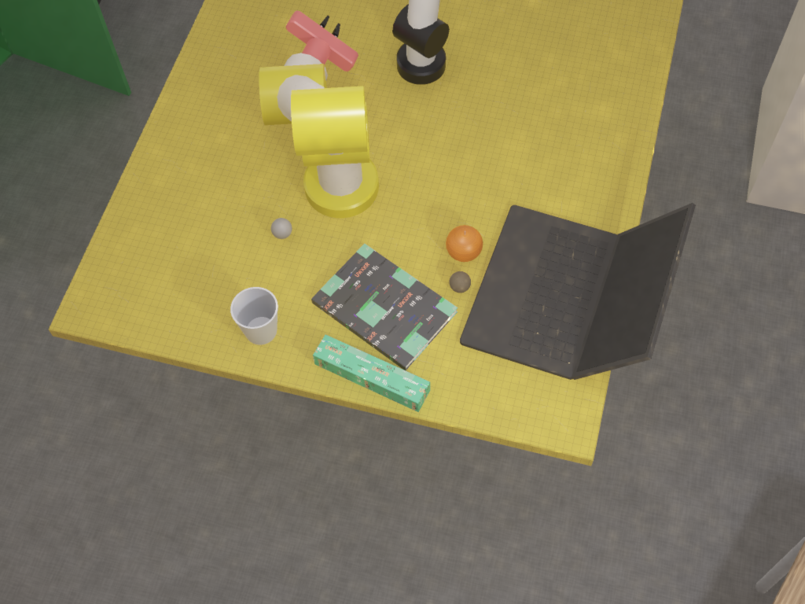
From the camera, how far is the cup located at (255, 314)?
6.5 ft
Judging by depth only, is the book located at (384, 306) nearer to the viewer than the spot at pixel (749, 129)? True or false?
True
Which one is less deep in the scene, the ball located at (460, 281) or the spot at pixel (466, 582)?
The ball located at (460, 281)
